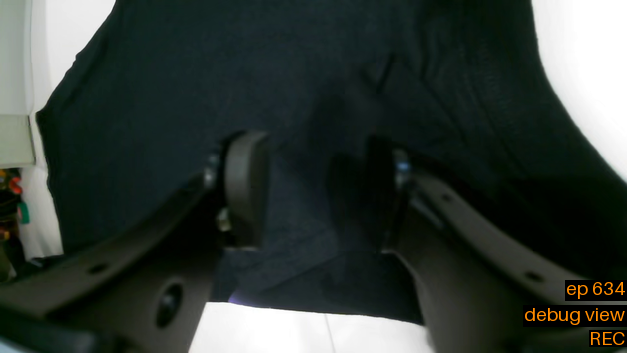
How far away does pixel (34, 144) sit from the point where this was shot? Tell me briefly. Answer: Pixel (34, 144) sits about 541 millimeters away.
